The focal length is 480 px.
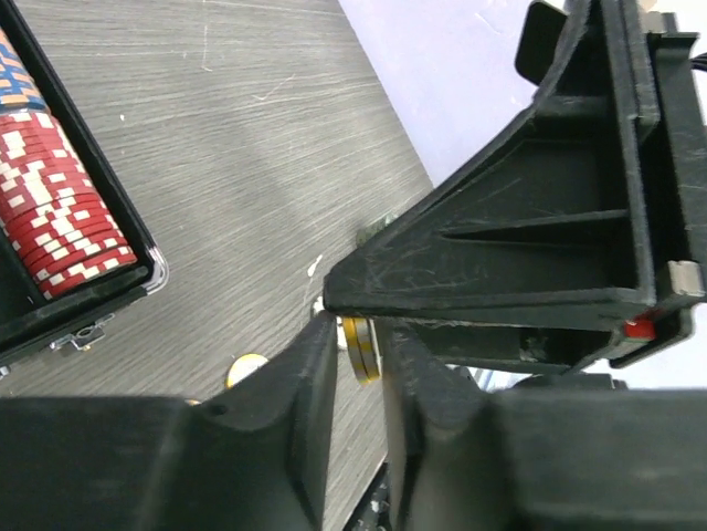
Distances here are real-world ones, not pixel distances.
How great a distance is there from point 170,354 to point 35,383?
0.07 m

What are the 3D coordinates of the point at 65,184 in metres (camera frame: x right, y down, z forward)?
(-0.118, -0.033, 0.197)

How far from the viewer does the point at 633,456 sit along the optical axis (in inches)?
1.23

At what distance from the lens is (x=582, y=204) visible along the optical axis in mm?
132

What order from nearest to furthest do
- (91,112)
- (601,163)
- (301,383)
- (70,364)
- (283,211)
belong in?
1. (301,383)
2. (601,163)
3. (70,364)
4. (91,112)
5. (283,211)

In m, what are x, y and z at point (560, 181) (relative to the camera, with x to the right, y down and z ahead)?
(0.059, -0.024, 0.135)

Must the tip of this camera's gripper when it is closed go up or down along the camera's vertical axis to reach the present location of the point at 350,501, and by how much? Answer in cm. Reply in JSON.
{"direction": "down", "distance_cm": 14.1}

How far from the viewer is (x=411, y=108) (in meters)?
0.60

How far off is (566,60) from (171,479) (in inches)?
5.94

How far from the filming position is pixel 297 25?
484mm

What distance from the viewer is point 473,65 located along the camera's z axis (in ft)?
1.81

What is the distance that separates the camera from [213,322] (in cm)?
28.7

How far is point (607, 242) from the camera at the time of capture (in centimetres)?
12.4

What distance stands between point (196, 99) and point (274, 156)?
73mm

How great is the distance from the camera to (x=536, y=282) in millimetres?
125

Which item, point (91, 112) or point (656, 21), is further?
point (91, 112)

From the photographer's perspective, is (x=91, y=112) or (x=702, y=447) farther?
(x=91, y=112)

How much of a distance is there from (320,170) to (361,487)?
10.21 inches

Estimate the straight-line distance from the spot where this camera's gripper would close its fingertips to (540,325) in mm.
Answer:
55

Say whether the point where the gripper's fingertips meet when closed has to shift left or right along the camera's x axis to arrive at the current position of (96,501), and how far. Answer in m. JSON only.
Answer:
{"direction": "left", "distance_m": 0.017}

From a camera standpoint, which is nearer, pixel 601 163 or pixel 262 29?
pixel 601 163

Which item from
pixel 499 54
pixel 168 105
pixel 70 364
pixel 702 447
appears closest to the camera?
pixel 702 447

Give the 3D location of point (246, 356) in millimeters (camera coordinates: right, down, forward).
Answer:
(-65, 56, 294)

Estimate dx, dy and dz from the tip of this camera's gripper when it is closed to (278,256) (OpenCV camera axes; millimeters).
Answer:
(-54, -26, 199)

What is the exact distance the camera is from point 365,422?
359 millimetres

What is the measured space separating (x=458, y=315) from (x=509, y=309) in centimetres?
1.3

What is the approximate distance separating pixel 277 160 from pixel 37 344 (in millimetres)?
241
